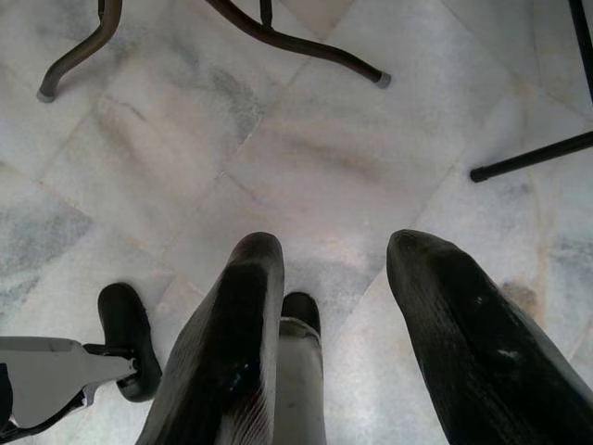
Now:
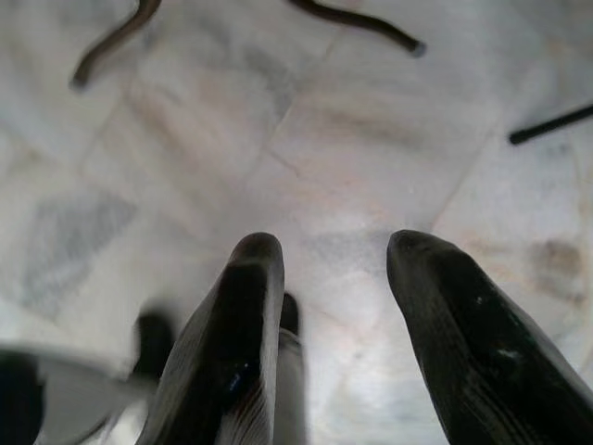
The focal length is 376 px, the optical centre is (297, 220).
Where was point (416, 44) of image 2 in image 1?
[381, 75]
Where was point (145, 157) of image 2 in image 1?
[106, 171]
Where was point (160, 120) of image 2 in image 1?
[124, 136]
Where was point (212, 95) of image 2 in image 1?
[177, 114]
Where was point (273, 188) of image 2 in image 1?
[229, 210]
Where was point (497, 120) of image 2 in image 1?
[458, 156]
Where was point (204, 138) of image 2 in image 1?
[165, 156]
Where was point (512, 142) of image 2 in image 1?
[473, 178]
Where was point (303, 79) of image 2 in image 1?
[267, 103]
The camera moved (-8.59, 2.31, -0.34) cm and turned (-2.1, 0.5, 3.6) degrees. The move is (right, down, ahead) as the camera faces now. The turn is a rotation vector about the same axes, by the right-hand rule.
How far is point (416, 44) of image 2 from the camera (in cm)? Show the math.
Match in image 1: (381, 75)
Lens distortion: small
Corrected for the turn = (381, 75) rotated by (2.1, -0.5, -3.6) degrees = (369, 54)
Shift in x = 369 - 416 = -47 px
Pixels from centre = 369 - 297 = 72 px
Depth = (focal length * move right - pixels from centre * move ahead) / shift = (376 * (-8.59) - 72 * (-0.34)) / (-47) = (-3229.84 - (-24.48)) / (-47) = -3205.36 / (-47) = 68.2 cm
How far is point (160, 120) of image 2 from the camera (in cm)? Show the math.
Match in image 1: (124, 136)
Lens distortion: small
Corrected for the turn = (124, 136) rotated by (2.1, -0.5, -3.6) degrees = (113, 132)
Shift in x = 113 - 160 = -47 px
Pixels from centre = 113 - 297 = -184 px
Depth = (focal length * move right - pixels from centre * move ahead) / shift = (376 * (-8.59) - (-184) * (-0.34)) / (-47) = (-3229.84 - 62.56) / (-47) = -3292.4 / (-47) = 70.1 cm
